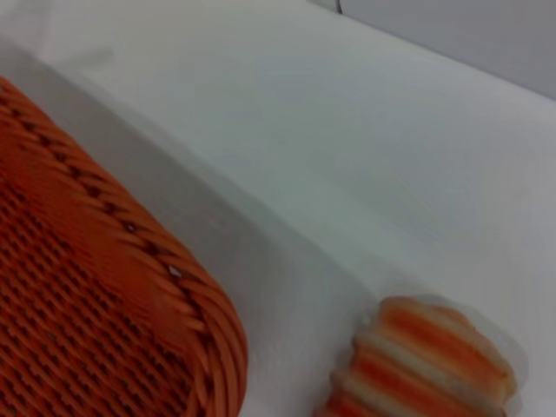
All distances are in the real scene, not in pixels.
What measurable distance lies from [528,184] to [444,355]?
109 millimetres

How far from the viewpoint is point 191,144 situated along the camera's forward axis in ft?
1.057

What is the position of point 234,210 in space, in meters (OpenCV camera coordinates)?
(-0.028, 0.001, 0.295)

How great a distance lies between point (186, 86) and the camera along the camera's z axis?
1.137 feet

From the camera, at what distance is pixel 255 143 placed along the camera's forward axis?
31.5 cm

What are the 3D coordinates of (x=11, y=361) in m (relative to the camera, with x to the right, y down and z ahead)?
(-0.132, 0.074, 0.257)

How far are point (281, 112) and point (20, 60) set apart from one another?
0.204 metres

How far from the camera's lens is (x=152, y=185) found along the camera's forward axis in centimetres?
31.3

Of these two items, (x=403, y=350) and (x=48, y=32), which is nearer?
(x=403, y=350)

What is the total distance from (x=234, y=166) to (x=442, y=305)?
5.48 inches

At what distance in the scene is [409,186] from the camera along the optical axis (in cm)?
28.6

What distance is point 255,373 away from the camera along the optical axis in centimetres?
25.3

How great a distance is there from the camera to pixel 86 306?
0.873 feet

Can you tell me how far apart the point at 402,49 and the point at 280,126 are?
0.092 metres

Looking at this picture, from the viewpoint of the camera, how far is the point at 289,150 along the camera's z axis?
309 millimetres

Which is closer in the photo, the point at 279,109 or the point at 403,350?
the point at 403,350

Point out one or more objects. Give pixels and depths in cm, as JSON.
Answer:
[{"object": "bread", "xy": [426, 364], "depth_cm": 22.0}]

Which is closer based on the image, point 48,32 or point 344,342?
point 344,342
